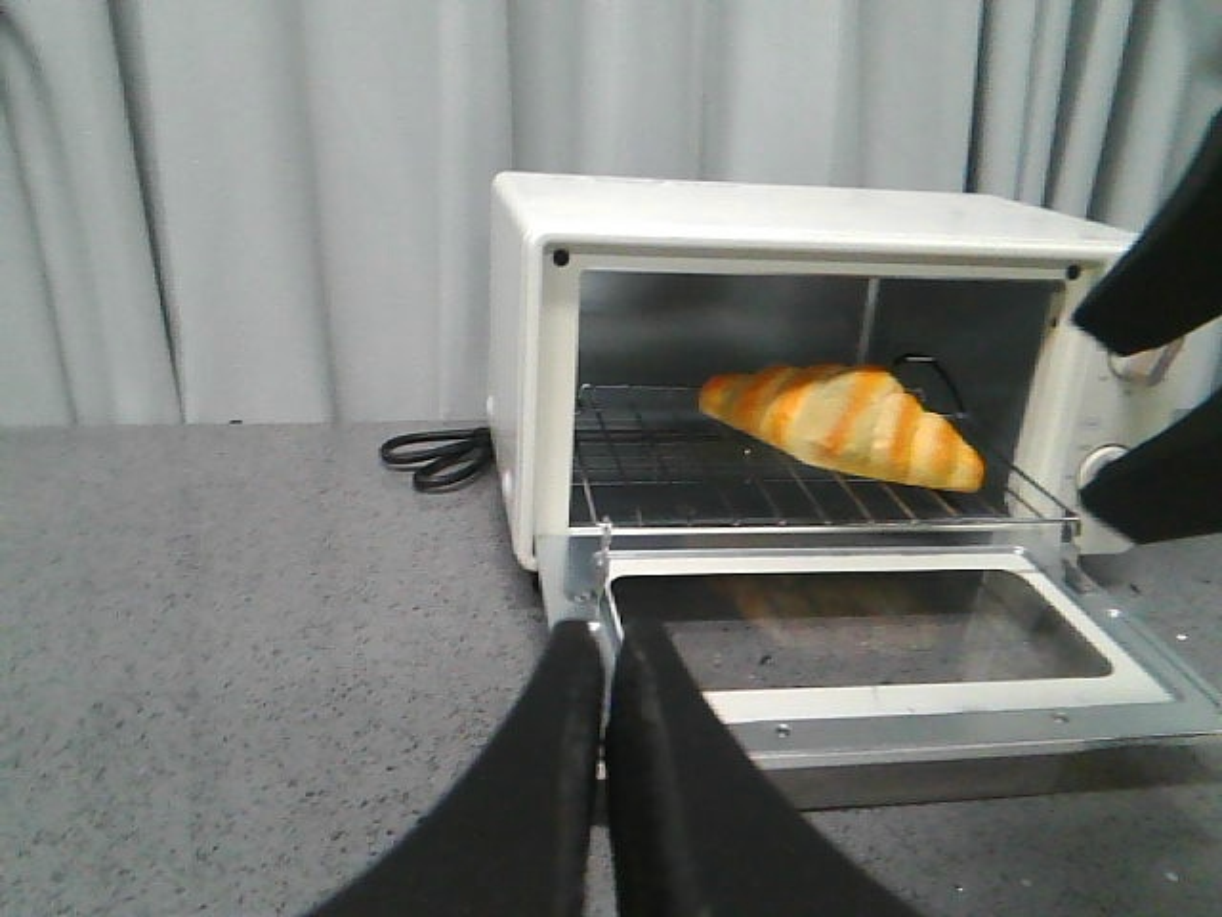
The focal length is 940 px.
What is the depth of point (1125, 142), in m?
0.776
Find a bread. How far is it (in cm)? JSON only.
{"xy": [842, 419], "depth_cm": 49.2}
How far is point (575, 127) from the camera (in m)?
0.698
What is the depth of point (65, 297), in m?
0.639
